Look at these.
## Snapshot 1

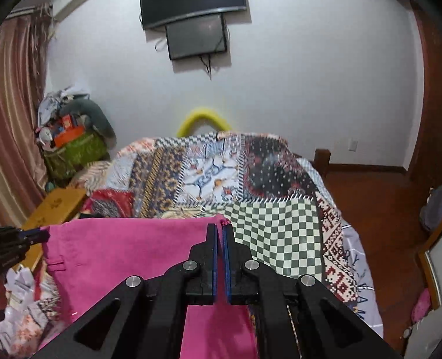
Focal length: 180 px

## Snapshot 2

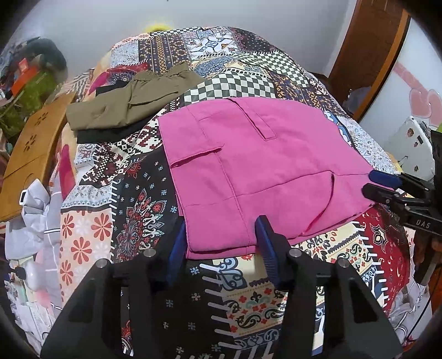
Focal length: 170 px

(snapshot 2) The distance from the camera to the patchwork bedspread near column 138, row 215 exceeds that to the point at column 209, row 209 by 2.8 cm.
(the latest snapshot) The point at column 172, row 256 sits 7.8 cm from the camera.
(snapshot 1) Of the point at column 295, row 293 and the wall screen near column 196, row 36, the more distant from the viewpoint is the wall screen near column 196, row 36.
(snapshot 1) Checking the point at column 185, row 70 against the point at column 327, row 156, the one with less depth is the point at column 327, row 156.
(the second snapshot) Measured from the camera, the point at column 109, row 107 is 30.7 cm away.
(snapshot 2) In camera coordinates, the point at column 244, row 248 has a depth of 11.3 cm.
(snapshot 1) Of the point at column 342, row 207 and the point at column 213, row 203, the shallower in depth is the point at column 213, row 203.
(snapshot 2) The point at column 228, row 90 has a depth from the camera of 29.0 cm.
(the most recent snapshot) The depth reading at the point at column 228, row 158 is 14.7 cm.
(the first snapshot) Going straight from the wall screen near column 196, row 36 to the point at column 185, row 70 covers 27.3 cm.
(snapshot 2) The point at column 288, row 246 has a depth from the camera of 8.4 cm.
